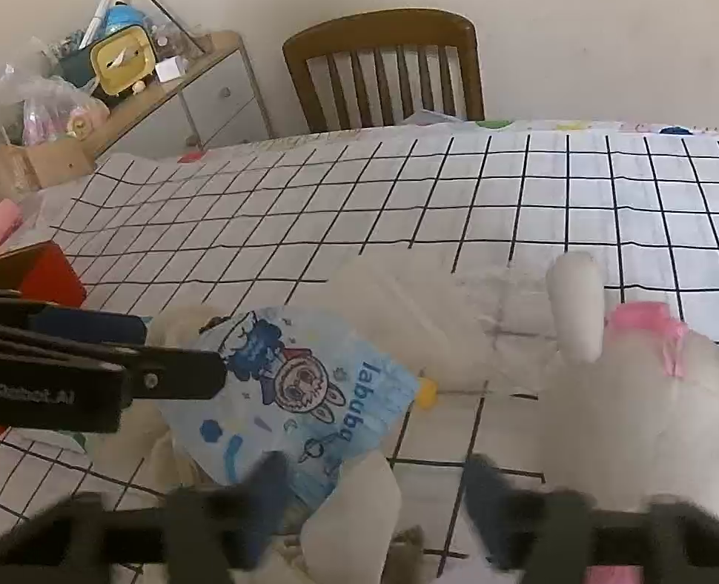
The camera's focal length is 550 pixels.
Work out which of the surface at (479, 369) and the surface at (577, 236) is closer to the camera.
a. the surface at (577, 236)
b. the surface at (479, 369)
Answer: b.
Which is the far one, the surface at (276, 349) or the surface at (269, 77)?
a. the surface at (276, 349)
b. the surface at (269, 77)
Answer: b.
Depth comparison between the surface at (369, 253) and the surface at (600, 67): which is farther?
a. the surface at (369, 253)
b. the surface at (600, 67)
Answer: b.
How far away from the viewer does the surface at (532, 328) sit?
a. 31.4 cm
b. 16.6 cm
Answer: a.
